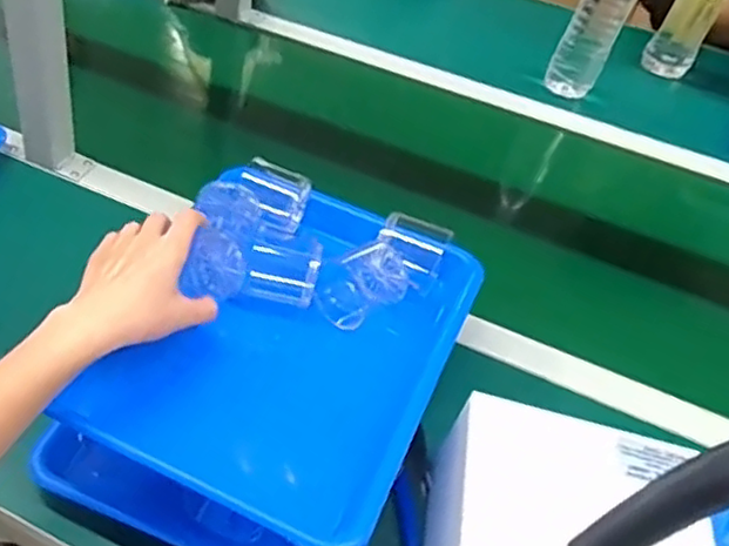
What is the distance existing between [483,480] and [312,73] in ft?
2.72

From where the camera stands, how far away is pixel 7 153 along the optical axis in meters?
0.77

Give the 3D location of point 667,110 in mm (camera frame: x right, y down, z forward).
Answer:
(397, -214, 1123)

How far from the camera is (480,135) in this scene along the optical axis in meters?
1.20

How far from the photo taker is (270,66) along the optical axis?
1.16 meters

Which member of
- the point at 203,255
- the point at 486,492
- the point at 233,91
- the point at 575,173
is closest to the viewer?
the point at 486,492

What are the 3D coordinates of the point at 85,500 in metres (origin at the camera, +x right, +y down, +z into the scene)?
(-0.198, 0.162, 0.489)

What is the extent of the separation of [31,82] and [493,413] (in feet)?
1.77

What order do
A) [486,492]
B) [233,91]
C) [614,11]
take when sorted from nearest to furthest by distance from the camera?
[486,492] < [614,11] < [233,91]

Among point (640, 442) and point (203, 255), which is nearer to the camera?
point (640, 442)

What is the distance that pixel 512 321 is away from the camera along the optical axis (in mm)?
1285

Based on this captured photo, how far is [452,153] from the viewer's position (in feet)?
4.01

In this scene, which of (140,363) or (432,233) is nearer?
(140,363)

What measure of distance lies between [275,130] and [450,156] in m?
0.28

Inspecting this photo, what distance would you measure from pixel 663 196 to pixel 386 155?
446mm

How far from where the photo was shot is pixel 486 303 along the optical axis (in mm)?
1294

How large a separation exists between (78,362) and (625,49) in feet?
3.39

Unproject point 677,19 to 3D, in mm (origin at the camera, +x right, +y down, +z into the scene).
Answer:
(422, -348, 1171)

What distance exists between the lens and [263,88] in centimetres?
117.9

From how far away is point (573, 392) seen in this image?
2.229 feet

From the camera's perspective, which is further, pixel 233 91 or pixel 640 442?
pixel 233 91

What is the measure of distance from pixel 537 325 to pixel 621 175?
0.918ft

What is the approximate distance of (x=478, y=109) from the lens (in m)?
1.19
